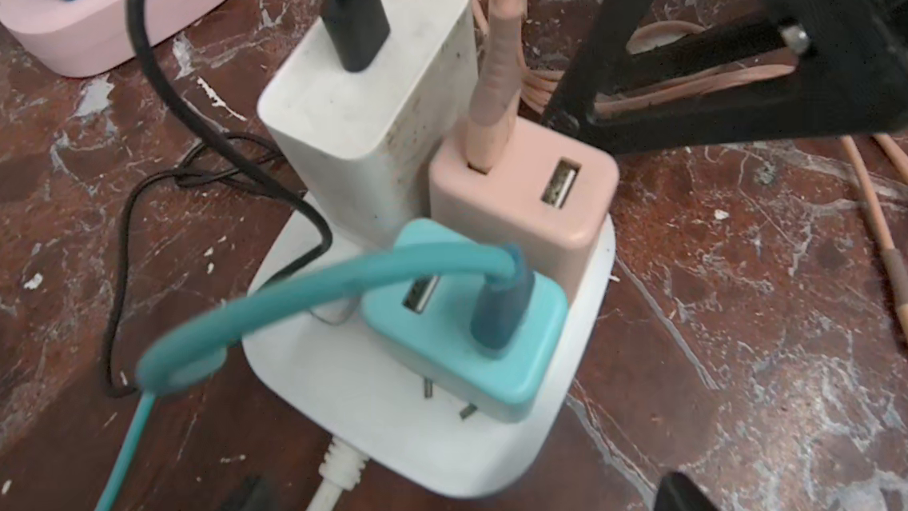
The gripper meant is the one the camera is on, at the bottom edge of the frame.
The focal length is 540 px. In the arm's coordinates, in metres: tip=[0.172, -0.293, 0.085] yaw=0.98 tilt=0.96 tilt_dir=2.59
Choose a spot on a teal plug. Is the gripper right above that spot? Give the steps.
Teal plug: at (472, 329)
Going straight down, the gripper lands at: (474, 509)
Error right in the picture ≈ 0.002 m
Error up in the picture ≈ 0.028 m
Picture right, in the arm's axes = (cos(yaw), sin(yaw)) = (cos(0.98), sin(0.98)) = (0.557, 0.830)
Picture up, in the arm's axes = (-sin(yaw), cos(yaw)) = (-0.830, 0.557)
Move = error right × picture right + error up × picture up = 0.002 × (0.557, 0.830) + 0.028 × (-0.830, 0.557) = (-0.022, 0.017) m
Target = tip + move = (0.172, -0.293) + (-0.022, 0.017) = (0.150, -0.276) m
Distance to move = √((-0.022)² + 0.017²) = 0.028 m
Lined up (within 0.02 m)? 0.028 ≥ 0.02, so no
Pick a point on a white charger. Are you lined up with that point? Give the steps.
White charger: at (360, 125)
Going straight down, the gripper lands at: (474, 509)
Error right in the picture ≈ -0.022 m
Error up in the picture ≈ 0.068 m
Picture right, in the arm's axes = (cos(yaw), sin(yaw)) = (cos(0.98), sin(0.98)) = (0.557, 0.830)
Picture up, in the arm's axes = (-sin(yaw), cos(yaw)) = (-0.830, 0.557)
Move = error right × picture right + error up × picture up = -0.022 × (0.557, 0.830) + 0.068 × (-0.830, 0.557) = (-0.069, 0.020) m
Target = tip + move = (0.172, -0.293) + (-0.069, 0.020) = (0.103, -0.273) m
Distance to move = √((-0.069)² + 0.020²) = 0.072 m
Lined up (within 0.02 m)? 0.072 ≥ 0.02, so no
